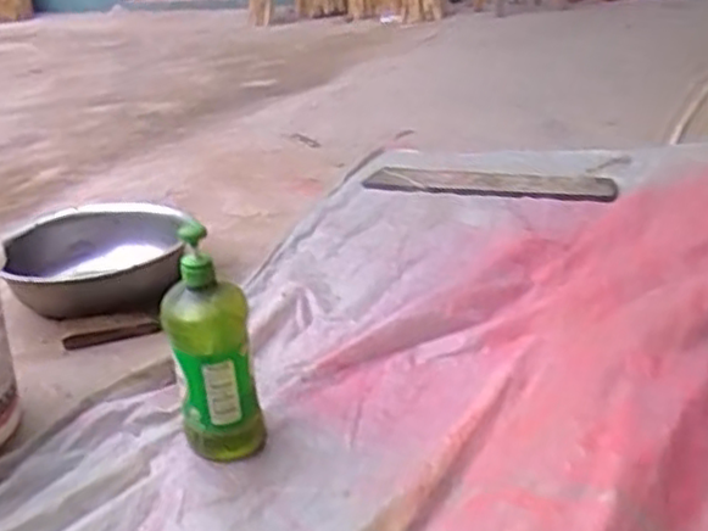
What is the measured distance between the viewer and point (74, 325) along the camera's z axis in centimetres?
124.9

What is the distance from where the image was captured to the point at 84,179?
7.717 ft

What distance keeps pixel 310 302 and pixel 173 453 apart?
1.259 ft

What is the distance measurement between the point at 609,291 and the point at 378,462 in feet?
1.490

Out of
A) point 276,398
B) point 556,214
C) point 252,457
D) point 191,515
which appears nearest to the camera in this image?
point 191,515

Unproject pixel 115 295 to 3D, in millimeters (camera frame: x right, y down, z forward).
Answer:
(-368, 46, 1243)

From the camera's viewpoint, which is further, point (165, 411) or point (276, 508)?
point (165, 411)

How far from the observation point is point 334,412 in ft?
3.242

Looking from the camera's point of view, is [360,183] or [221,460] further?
[360,183]

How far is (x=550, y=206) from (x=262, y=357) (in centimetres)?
80.5

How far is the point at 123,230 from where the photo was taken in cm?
146.8

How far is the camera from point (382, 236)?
1543 mm

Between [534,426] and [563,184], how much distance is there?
993 mm

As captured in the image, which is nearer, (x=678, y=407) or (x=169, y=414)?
(x=678, y=407)

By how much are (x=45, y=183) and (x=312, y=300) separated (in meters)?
1.427

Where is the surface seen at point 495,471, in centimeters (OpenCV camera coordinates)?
(14.2, 20.8, 82.6)

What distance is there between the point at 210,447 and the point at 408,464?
237 mm

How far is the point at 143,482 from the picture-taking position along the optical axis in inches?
34.89

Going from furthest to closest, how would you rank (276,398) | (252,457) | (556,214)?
(556,214) → (276,398) → (252,457)

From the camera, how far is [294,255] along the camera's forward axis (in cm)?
146.1

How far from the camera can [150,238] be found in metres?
1.449

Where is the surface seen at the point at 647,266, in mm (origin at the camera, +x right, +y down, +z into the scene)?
(431, 1, 1208)

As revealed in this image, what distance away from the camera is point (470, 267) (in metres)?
1.365
